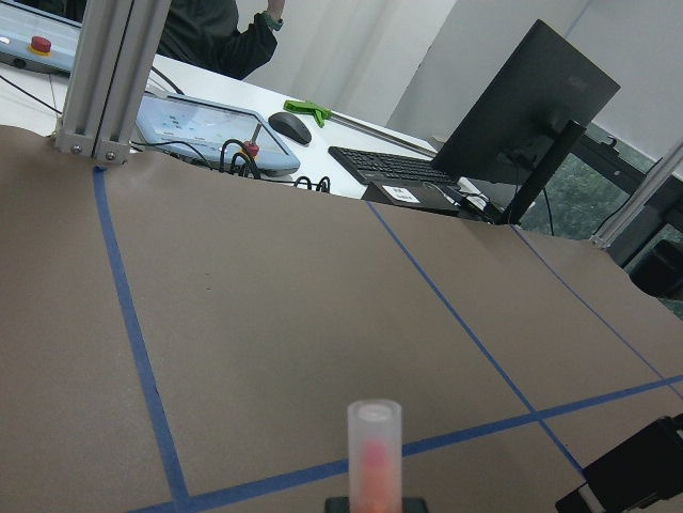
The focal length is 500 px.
camera range to the spot at 314,461 (cm) = 36
range offset the spot at 559,258 behind the spot at 36,244 (cm) = 65
farther from lens, the spot at 96,484 or the spot at 539,25 = spot at 539,25
the spot at 20,348 camera distance (cm) = 32
